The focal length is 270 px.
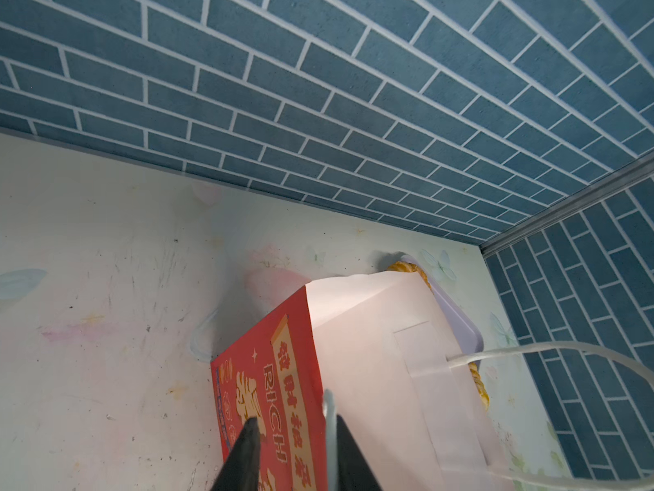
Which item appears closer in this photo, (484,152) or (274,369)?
(274,369)

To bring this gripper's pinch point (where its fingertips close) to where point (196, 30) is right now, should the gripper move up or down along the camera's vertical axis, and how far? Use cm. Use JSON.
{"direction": "up", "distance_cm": 30.4}

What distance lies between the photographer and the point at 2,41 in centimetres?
30.7

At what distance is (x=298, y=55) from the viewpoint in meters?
0.384

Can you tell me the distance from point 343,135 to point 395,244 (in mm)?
316

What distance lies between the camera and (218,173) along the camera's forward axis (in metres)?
0.516

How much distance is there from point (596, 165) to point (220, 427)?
881mm

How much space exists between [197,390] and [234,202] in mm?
303

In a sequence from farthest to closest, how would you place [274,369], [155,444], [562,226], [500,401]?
[562,226], [500,401], [155,444], [274,369]

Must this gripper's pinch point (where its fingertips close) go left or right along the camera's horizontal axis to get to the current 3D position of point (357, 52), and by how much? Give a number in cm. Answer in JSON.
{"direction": "right", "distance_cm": 4.9}

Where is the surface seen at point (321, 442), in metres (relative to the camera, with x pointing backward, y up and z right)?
(-0.130, -0.091, -0.003)

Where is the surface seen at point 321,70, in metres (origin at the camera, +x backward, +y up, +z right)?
(-0.405, 0.226, -0.012)

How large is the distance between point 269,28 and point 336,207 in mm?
360

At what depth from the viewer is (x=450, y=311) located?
693 millimetres

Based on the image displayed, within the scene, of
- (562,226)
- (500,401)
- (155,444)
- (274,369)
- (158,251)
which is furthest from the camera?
(562,226)

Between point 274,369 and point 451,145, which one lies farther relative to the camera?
point 451,145

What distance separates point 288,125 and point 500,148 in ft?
1.362

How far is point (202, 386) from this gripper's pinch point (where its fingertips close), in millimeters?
325

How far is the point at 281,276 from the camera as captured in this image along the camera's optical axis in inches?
20.05

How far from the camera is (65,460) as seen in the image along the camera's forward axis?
24.4 cm

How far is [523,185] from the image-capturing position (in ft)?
2.317

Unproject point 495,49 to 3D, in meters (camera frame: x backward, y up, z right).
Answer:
(-0.431, 0.248, 0.225)

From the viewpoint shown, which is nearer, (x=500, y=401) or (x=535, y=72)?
(x=535, y=72)

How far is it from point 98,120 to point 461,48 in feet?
1.753

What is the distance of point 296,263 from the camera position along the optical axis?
54.3 cm

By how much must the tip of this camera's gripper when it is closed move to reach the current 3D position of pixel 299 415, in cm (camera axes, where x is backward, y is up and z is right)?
(-5.9, -3.2, -0.3)

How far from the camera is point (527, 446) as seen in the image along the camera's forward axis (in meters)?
0.644
